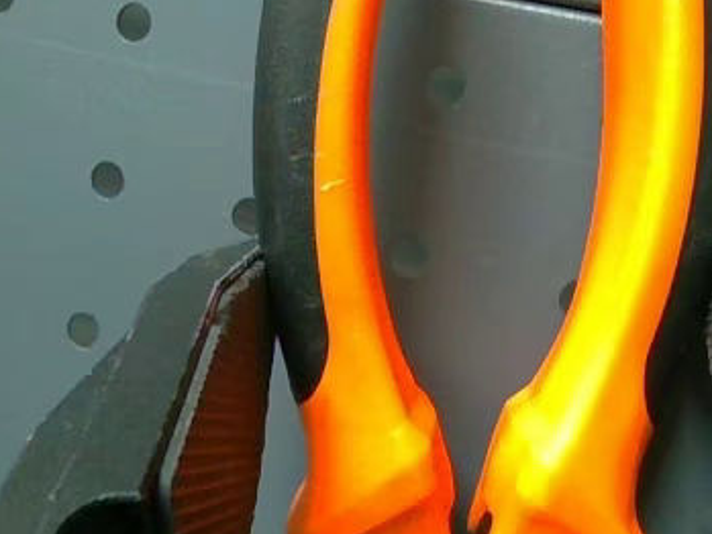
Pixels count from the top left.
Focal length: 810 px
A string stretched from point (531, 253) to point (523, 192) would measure 0.9 centimetres.
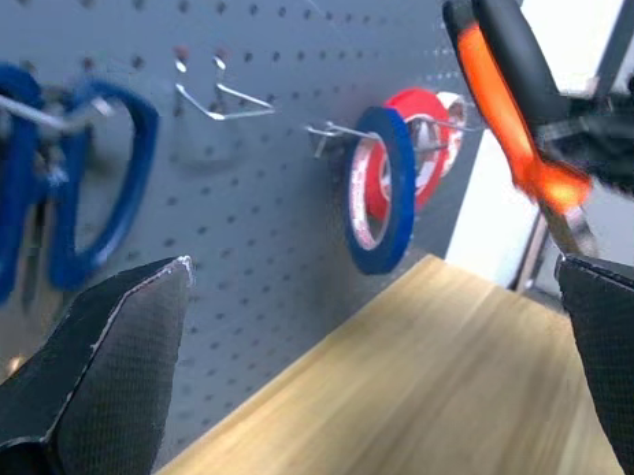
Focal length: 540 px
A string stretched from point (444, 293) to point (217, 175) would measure 41.4 centimetres.
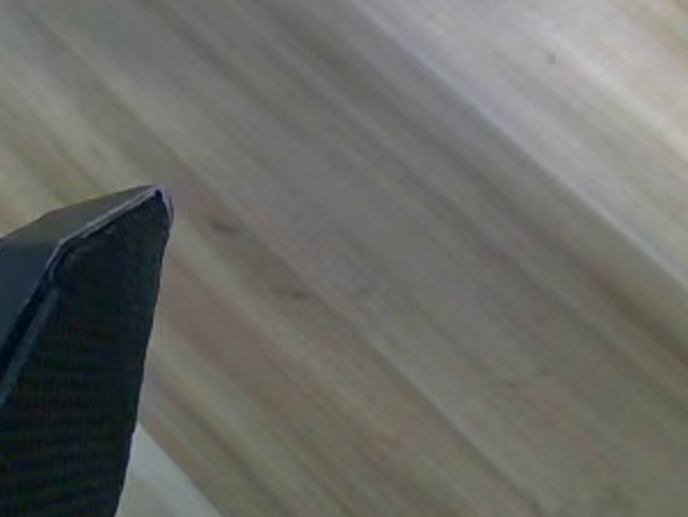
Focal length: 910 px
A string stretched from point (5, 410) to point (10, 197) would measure 21.0 centimetres.
